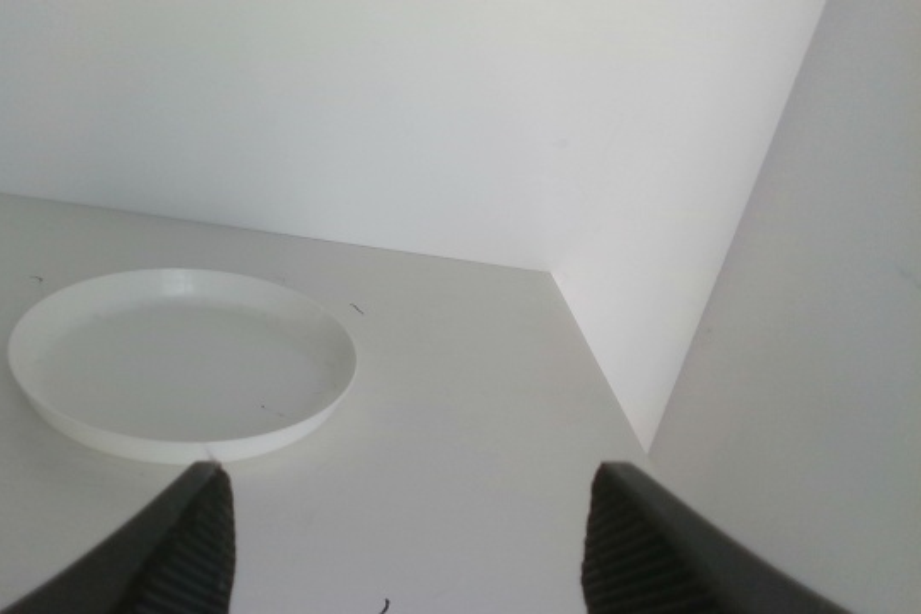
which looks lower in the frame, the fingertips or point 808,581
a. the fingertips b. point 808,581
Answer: b
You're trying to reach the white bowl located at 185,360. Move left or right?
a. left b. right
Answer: a
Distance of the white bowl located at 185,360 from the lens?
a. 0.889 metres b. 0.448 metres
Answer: b
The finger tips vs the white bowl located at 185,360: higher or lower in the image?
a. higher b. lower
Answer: b
